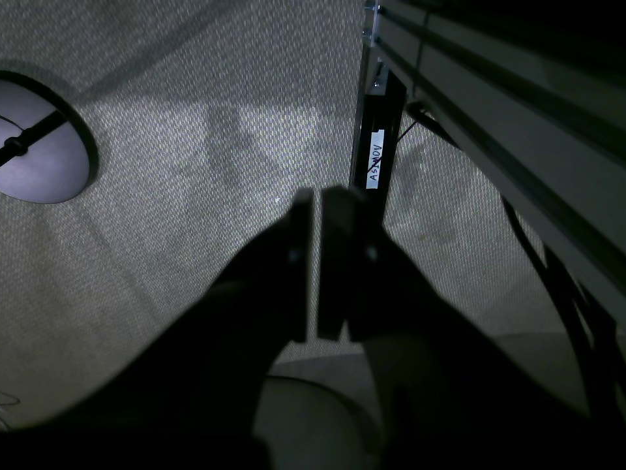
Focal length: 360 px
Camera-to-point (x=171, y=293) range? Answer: 33.3 inches.
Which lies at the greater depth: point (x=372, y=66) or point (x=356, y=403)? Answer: Point (x=356, y=403).
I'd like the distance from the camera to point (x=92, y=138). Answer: 24.6 inches.
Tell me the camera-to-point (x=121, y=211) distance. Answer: 28.1 inches.
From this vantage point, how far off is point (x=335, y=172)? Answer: 26.3 inches.
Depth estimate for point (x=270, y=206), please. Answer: 27.9 inches.
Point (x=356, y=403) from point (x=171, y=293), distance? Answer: 27.2 inches.
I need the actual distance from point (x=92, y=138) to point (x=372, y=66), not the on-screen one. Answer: 18.9 inches.
